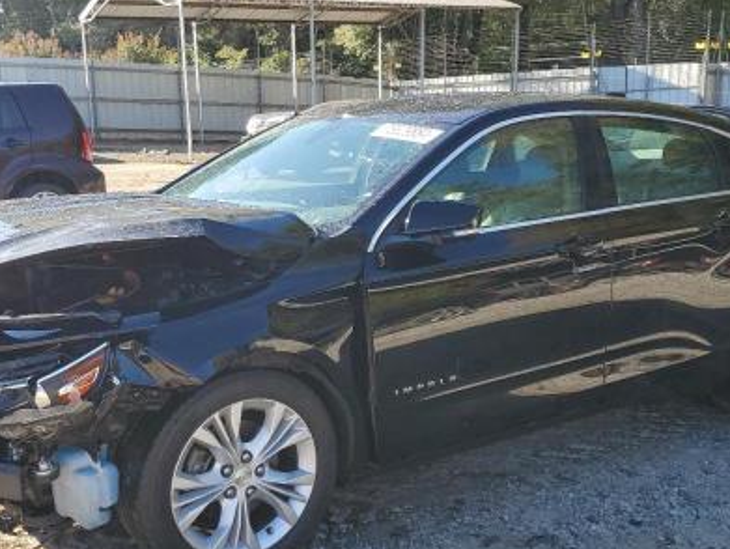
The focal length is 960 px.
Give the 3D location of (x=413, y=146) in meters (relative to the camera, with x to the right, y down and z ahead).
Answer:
(0.20, -0.54, 4.09)

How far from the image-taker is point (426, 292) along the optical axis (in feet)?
12.5

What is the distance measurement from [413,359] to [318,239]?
0.61 m

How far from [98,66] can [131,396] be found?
26.6 meters

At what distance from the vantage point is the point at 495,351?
4.02 meters

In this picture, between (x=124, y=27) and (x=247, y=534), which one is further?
(x=124, y=27)

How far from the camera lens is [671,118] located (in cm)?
490

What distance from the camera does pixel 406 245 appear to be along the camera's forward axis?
3.77 meters

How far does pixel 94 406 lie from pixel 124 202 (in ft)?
4.59

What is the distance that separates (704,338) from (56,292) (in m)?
3.17

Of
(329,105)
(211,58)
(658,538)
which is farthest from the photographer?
(211,58)

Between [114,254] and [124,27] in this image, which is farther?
[124,27]

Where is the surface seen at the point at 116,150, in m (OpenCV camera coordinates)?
(-6.62, -3.30, 25.83)

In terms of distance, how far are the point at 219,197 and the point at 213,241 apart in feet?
3.45

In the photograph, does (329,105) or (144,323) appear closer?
(144,323)

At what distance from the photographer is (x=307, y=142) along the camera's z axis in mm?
4644

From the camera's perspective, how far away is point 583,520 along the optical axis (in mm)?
4001

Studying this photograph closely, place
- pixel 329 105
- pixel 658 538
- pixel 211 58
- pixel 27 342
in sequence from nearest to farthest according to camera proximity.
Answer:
pixel 27 342 → pixel 658 538 → pixel 329 105 → pixel 211 58

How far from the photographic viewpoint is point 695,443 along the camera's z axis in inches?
191

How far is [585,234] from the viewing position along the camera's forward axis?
14.2 feet

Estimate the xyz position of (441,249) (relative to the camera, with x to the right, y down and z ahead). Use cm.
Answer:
(31, -10, 387)

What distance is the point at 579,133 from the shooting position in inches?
175

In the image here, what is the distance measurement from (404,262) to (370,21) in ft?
80.4
